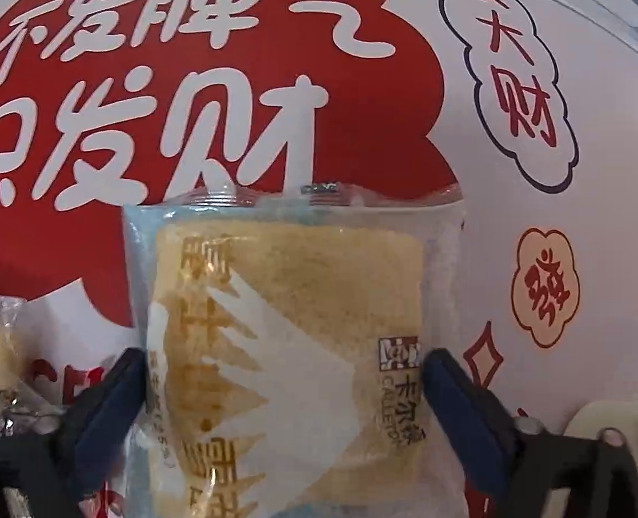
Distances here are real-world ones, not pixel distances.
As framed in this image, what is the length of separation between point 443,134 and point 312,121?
0.198ft

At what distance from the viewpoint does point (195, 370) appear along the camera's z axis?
0.090 metres

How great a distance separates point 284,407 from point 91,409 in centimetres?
5.2

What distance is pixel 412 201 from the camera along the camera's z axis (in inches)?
5.46

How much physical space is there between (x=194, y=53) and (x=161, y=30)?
0.031 meters

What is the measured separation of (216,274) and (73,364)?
83 mm

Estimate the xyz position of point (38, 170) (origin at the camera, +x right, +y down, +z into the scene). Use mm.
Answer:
(-135, -43, 125)

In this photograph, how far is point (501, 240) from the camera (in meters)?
0.141

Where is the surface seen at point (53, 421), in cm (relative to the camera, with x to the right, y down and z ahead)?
(-6.3, 4.0, 5.9)

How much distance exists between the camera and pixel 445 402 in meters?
0.091

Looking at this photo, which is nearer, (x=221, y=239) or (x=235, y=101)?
(x=221, y=239)

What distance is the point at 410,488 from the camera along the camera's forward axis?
9.8cm

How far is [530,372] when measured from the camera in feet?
0.435

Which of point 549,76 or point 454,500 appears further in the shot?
point 549,76

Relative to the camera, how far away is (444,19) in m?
0.162

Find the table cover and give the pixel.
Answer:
(628, 215)

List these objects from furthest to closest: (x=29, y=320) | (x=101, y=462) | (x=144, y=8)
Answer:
(x=144, y=8), (x=29, y=320), (x=101, y=462)

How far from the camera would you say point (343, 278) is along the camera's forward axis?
0.337ft
